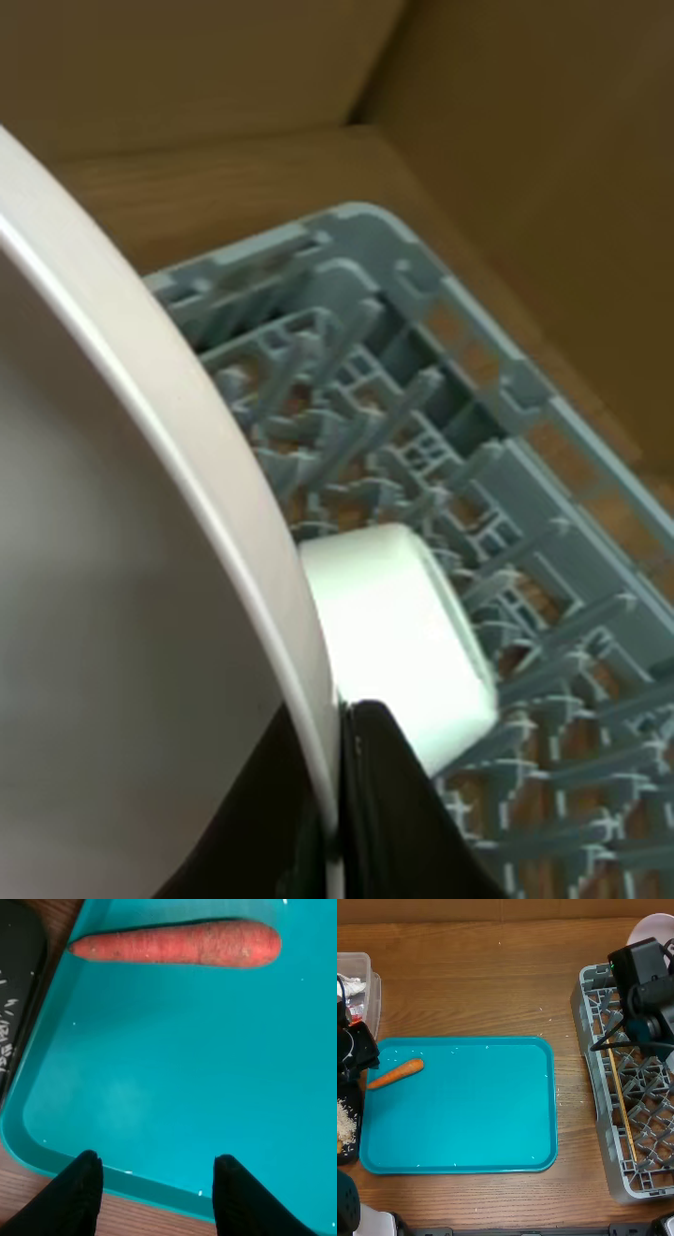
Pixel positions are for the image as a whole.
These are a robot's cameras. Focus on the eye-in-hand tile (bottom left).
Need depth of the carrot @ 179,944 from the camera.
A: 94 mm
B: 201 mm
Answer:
B
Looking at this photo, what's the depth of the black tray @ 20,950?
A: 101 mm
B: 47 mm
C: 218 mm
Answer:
C
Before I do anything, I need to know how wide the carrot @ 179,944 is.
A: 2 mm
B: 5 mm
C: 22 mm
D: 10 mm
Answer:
C
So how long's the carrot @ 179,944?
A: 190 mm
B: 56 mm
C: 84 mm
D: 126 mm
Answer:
D
